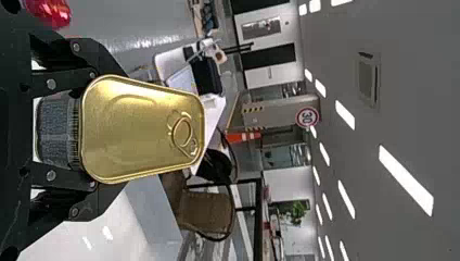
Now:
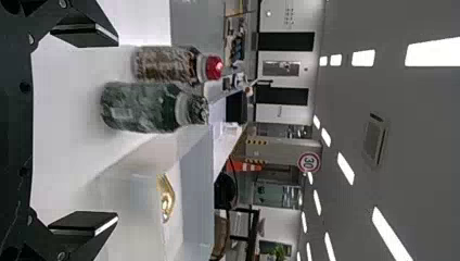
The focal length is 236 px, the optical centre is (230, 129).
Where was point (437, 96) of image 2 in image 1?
[426, 14]
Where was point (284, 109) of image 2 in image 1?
[274, 69]
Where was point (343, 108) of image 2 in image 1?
[331, 53]
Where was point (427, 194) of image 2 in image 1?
[430, 120]
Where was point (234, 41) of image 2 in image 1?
[203, 10]
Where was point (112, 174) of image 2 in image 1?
out of view
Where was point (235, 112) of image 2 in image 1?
[207, 82]
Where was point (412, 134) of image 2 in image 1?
[406, 63]
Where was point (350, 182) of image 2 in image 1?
[352, 126]
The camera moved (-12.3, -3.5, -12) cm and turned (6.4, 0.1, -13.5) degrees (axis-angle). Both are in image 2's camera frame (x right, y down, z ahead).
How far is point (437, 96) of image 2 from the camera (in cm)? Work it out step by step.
Match in image 1: (426, 14)
Lens distortion: small
Without the rotation = (426, 14) rotated by (-6.4, -0.1, 13.5) degrees = (436, 91)
Parallax in y = 91 − 96 = -5 px, too small to triangulate
Estimated depth ≈ 254.2 cm
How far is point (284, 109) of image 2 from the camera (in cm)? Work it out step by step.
Match in image 1: (274, 69)
Lens distortion: small
Without the rotation = (274, 69) rotated by (-6.4, -0.1, 13.5) degrees = (282, 108)
Parallax in x = 282 − 284 = -2 px, too small to triangulate
Estimated depth ≈ 917.5 cm
